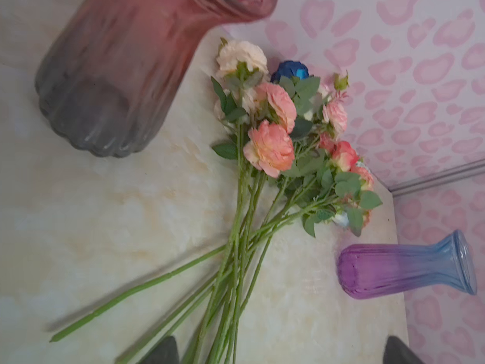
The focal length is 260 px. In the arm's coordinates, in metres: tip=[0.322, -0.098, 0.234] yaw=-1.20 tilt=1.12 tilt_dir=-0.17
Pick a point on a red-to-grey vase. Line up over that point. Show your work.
Red-to-grey vase: pixel (126, 70)
Where the gripper would land: (92, 337)
Gap right in the picture: about -0.052 m, after correcting for the viewing angle (in raw pixels, the point is right of the landing spot)
Gap up in the picture: about 0.159 m
Picture right, in the arm's axes = (cos(yaw), sin(yaw)) = (cos(-1.20), sin(-1.20)) = (0.362, -0.932)
Picture up, in the arm's axes = (-sin(yaw), cos(yaw)) = (0.932, 0.362)
Move = gap right * picture right + gap up * picture up = -0.052 * (0.362, -0.932) + 0.159 * (0.932, 0.362) = (0.129, 0.106) m
New position = tip + move = (0.322, -0.098) + (0.129, 0.106) = (0.451, 0.008) m
Distance to move = sqrt(0.129^2 + 0.106^2) = 0.167 m
Lined up already (within 0.02 m)? 0.167 >= 0.02, so no
